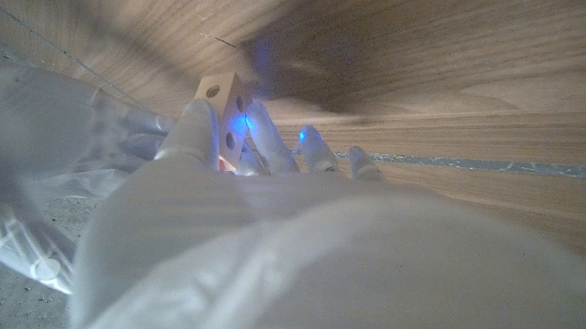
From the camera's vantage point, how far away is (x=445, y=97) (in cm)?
15.3

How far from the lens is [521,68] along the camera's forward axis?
0.390 ft

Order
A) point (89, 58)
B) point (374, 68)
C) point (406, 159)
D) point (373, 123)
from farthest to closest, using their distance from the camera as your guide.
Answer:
1. point (89, 58)
2. point (406, 159)
3. point (373, 123)
4. point (374, 68)

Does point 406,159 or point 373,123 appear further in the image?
point 406,159

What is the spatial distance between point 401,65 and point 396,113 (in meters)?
0.05

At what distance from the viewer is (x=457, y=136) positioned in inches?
7.16

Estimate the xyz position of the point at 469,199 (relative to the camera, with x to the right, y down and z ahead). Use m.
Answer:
(0.239, 0.036, 0.269)

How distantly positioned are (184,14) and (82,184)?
0.15m

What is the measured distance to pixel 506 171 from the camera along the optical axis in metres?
0.20

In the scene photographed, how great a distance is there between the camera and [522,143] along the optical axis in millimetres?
163

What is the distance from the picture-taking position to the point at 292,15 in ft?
0.47

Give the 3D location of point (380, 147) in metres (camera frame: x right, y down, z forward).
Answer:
(0.109, -0.024, 0.243)

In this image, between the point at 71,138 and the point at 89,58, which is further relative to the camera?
the point at 89,58

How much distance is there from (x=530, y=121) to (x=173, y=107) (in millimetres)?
462

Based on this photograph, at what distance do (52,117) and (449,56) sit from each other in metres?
0.28

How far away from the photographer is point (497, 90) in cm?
13.5

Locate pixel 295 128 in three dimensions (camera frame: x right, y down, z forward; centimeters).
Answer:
(0.9, -5.2, 27.9)

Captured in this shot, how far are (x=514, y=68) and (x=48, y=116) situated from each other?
31.1cm

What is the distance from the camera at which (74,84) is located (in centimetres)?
17.1

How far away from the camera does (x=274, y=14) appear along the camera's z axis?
0.482 ft

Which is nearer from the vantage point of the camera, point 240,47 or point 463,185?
point 240,47

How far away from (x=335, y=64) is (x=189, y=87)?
0.22m

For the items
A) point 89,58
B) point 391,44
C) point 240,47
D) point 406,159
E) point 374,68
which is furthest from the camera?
point 89,58
